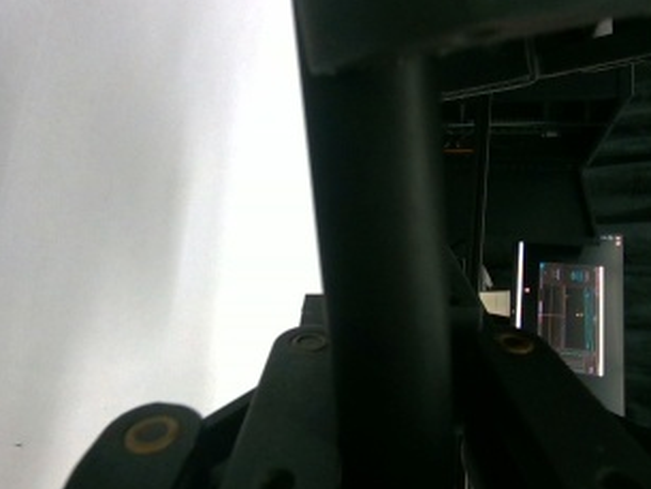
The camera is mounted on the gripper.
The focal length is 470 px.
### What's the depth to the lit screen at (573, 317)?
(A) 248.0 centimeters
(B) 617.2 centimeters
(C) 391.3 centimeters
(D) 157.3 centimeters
(D) 157.3 centimeters

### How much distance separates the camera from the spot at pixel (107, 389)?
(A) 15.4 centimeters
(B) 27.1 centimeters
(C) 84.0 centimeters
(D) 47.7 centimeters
(A) 15.4 centimeters

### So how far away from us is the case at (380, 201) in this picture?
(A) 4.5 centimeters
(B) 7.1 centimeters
(A) 4.5 centimeters

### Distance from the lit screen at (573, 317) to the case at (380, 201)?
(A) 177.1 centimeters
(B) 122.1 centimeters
(A) 177.1 centimeters

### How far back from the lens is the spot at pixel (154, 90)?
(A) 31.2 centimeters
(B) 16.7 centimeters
(B) 16.7 centimeters

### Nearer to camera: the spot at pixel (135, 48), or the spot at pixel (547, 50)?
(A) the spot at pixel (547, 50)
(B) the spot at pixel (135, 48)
(A) the spot at pixel (547, 50)

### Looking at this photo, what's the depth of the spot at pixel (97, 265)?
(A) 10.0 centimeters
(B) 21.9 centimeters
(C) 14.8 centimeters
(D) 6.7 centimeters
(C) 14.8 centimeters

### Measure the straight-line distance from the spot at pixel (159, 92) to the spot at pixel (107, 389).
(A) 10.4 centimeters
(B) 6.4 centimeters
(A) 10.4 centimeters

